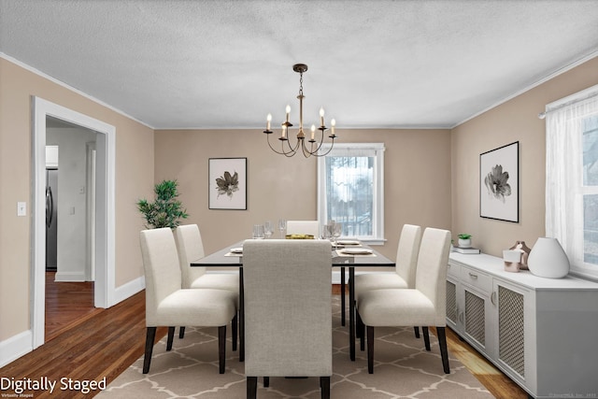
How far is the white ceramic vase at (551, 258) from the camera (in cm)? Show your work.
Edge pixels: (527, 261), (569, 261)
True span ≈ 29.4 cm
Apparent span = 569 - 527 = 42 px
Focal length ≈ 380 px
Distance from the camera = focal length · true span / apparent span = 380 · 29.4 / 42 = 266.0 cm
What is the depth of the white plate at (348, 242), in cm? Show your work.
Edge pixels: (336, 242), (360, 242)
True span ≈ 23.9 cm
Apparent span = 360 - 336 = 24 px
Distance from the camera = focal length · true span / apparent span = 380 · 23.9 / 24 = 378.4 cm
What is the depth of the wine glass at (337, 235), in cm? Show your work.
Edge pixels: (337, 222), (336, 246)
True span ≈ 21.5 cm
Apparent span = √((337 - 336)² + (246 - 222)²) = 24 px
Distance from the camera = focal length · true span / apparent span = 380 · 21.5 / 24 = 340.4 cm
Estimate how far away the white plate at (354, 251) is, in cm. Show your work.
Edge pixels: (340, 251), (372, 251)
True span ≈ 25.9 cm
Apparent span = 372 - 340 = 32 px
Distance from the camera = focal length · true span / apparent span = 380 · 25.9 / 32 = 307.6 cm
